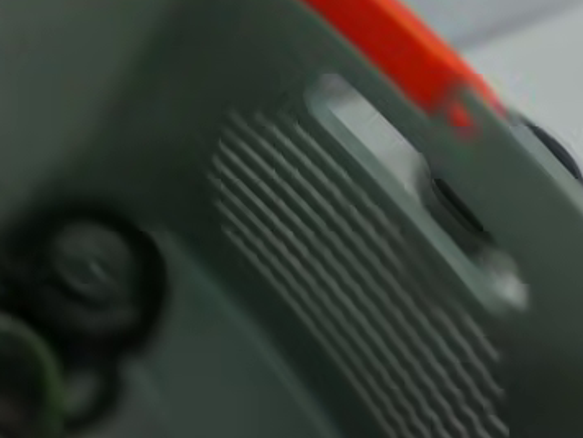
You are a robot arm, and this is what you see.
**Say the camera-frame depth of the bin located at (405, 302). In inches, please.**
About 16.0 in

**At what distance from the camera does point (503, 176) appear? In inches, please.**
About 13.7 in

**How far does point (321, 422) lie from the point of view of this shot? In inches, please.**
About 18.5 in

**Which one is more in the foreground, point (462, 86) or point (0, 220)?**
Point (462, 86)

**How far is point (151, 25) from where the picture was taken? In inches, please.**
About 16.5 in

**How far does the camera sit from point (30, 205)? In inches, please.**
About 17.7 in

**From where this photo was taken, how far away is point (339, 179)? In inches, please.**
About 16.1 in

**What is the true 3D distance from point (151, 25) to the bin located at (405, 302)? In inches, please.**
About 6.2 in

